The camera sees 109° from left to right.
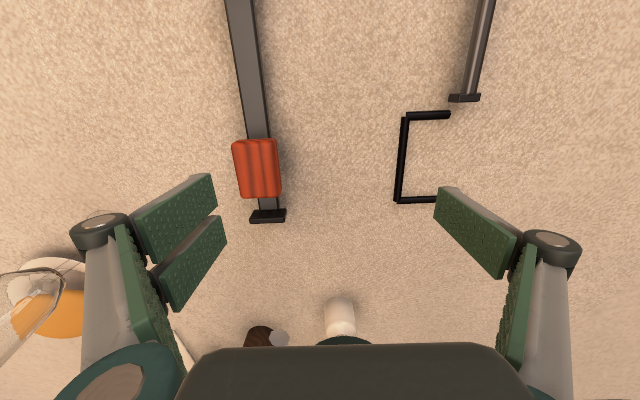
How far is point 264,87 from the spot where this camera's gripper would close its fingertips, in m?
0.181

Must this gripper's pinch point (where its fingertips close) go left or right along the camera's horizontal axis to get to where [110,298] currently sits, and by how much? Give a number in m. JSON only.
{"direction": "left", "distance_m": 0.067}

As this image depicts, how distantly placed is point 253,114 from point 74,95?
22.9 cm

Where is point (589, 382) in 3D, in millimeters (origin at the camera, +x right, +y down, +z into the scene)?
(652, 441, 556)

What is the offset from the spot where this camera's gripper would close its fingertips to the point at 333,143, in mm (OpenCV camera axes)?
(13, -82, 136)

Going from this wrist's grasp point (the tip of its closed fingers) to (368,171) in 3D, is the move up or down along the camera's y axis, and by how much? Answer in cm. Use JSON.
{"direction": "up", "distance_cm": 4.6}

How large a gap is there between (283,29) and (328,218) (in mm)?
249

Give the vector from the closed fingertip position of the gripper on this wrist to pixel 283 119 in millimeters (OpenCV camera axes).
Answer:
(-52, -109, 123)

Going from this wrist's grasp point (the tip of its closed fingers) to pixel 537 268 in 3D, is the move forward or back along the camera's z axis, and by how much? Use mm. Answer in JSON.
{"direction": "back", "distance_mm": 87}

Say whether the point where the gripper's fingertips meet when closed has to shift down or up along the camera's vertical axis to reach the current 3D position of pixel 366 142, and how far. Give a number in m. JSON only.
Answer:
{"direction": "up", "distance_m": 0.083}

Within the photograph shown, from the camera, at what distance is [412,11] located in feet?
0.831

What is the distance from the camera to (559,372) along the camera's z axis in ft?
0.200

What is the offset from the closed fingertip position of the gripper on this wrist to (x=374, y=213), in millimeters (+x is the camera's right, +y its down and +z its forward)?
(80, 16, 182)

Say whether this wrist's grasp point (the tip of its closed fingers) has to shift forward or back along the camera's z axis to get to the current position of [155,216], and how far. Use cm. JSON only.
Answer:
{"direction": "back", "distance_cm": 6.4}

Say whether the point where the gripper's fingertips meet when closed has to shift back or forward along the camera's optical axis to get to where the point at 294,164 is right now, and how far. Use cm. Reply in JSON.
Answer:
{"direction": "forward", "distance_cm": 14.8}

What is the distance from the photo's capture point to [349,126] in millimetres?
303

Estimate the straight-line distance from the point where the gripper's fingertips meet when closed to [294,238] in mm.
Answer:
216

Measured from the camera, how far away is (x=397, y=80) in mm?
281

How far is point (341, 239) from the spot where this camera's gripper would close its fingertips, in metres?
0.212

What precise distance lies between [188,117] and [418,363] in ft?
1.165
